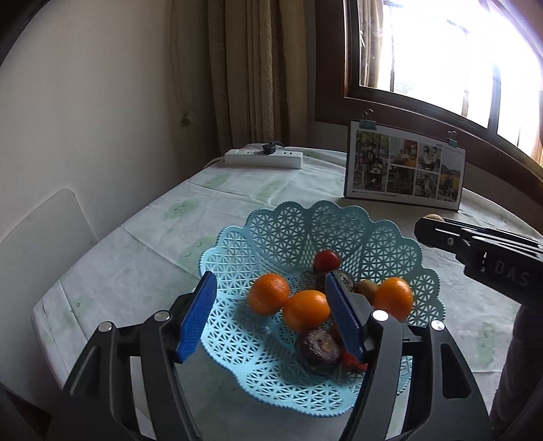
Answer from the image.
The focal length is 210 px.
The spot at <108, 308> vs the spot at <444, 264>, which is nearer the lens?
The spot at <108, 308>.
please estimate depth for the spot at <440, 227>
10.8 centimetres.
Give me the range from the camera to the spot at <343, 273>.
19.2 centimetres.
